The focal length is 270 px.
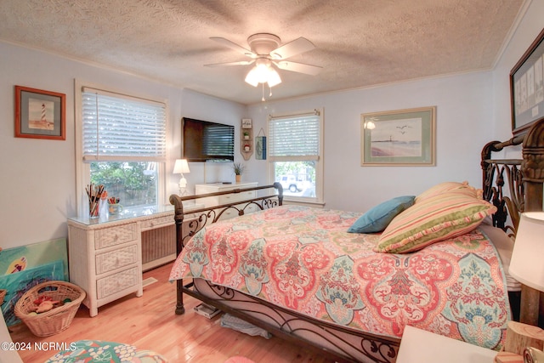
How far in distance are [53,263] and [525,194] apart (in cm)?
349

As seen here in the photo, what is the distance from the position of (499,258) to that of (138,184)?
11.4 feet

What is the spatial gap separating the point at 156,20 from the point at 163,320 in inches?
94.2

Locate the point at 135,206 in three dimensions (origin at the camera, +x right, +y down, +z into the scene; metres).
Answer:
(-1.70, 0.31, 3.34)

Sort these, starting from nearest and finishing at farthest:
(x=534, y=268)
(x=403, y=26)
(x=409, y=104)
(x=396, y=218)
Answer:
(x=534, y=268)
(x=396, y=218)
(x=403, y=26)
(x=409, y=104)

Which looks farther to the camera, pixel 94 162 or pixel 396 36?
pixel 94 162

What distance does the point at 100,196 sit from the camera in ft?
8.68

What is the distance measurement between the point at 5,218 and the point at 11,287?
598 mm

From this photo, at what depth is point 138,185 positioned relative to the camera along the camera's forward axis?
3385 mm

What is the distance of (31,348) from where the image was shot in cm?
196

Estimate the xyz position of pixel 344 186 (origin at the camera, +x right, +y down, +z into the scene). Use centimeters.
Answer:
(108, 8, 398)

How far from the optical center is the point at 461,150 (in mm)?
3215

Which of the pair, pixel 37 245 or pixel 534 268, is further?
pixel 37 245

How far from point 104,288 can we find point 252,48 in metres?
2.51

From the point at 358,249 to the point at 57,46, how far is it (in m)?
3.08

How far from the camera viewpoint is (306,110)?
167 inches

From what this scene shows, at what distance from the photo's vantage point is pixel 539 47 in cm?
160

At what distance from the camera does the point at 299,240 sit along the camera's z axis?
179cm

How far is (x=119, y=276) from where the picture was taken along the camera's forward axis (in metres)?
2.54

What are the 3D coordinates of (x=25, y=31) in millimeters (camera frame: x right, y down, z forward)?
(-1987, -1211, 2154)

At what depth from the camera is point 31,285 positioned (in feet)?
7.86

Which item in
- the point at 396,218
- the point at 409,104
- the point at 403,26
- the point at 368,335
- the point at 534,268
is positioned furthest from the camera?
the point at 409,104

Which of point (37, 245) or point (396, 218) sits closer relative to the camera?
point (396, 218)
